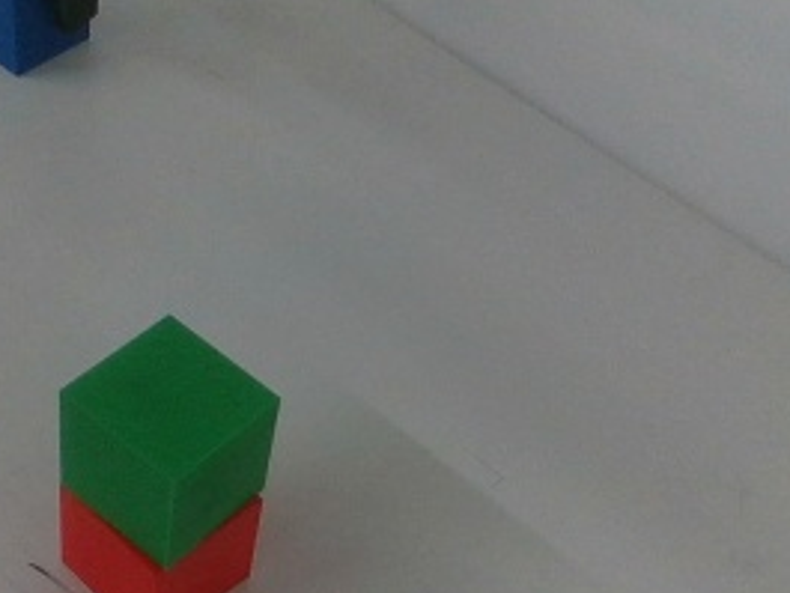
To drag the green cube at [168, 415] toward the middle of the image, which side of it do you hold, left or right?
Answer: Right.
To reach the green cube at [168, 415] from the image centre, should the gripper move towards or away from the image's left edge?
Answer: Towards.
